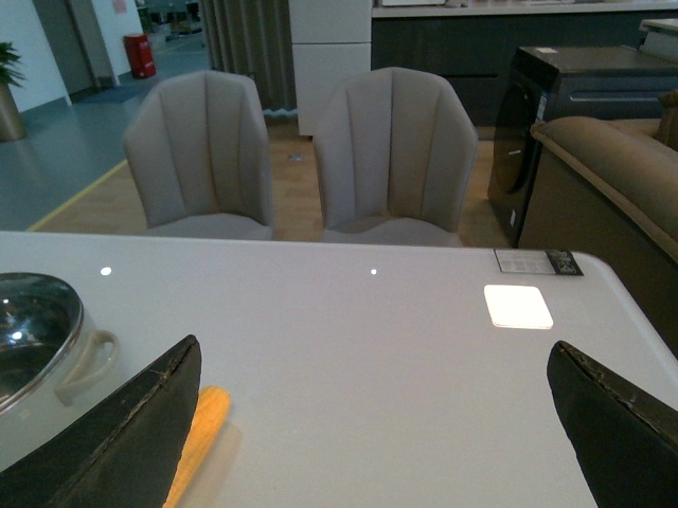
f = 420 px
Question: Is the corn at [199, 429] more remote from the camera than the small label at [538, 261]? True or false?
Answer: False.

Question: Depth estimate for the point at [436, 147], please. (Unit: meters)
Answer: I'd say 1.189 m.

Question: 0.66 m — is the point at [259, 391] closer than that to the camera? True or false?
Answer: True.

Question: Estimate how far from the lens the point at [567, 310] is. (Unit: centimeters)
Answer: Close to 65.0 cm.

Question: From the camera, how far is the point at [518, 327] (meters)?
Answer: It's 0.621 m away.

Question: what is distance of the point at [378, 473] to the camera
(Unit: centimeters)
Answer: Looks like 43.3 cm.

